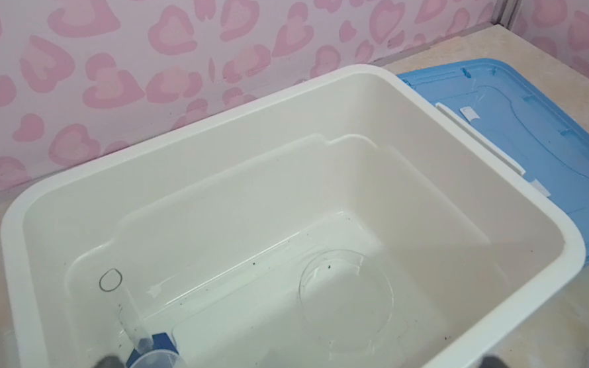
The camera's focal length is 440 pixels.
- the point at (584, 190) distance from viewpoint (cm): 55
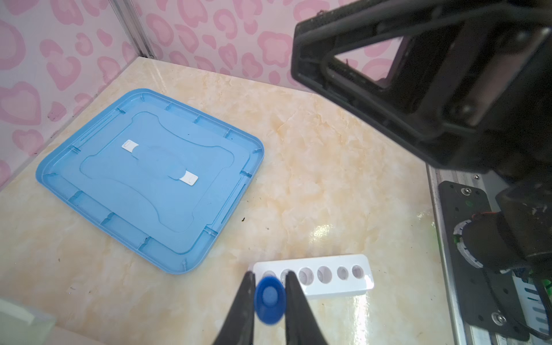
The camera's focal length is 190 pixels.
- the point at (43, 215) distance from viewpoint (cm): 30
